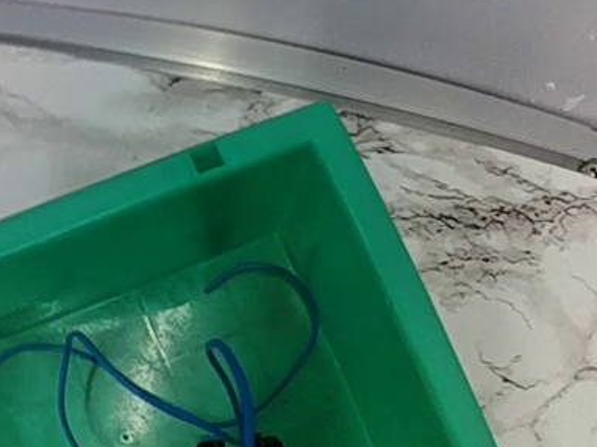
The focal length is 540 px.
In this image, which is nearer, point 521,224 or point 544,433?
point 544,433

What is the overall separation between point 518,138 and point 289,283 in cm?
14.0

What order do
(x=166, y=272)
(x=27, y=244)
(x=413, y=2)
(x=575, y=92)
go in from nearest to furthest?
(x=27, y=244)
(x=166, y=272)
(x=413, y=2)
(x=575, y=92)

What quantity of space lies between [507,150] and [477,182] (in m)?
0.027

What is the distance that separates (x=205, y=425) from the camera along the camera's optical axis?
17.7 cm

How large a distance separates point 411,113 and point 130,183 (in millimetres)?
157

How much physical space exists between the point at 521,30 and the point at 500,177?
6.4 cm

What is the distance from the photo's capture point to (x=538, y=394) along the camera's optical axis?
20.2cm

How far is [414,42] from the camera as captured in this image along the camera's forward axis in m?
0.229

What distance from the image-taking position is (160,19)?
229 millimetres

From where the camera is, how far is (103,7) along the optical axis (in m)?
0.225

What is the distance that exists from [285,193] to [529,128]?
159 mm

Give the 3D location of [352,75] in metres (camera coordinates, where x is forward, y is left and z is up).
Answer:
(0.237, -0.025, 0.066)

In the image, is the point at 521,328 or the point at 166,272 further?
the point at 521,328

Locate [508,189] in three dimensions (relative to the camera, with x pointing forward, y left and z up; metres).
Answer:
(0.226, -0.093, 0.014)

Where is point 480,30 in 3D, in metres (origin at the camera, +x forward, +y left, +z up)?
(0.212, -0.079, 0.080)

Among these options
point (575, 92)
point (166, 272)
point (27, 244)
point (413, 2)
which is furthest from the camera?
point (575, 92)

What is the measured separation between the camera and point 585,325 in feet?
0.702

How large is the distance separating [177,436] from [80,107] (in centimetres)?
13.6

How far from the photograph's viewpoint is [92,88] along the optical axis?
0.210 metres

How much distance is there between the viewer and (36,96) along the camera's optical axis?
0.206 m

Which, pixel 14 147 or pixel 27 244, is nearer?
pixel 27 244

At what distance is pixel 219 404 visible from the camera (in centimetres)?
18.1
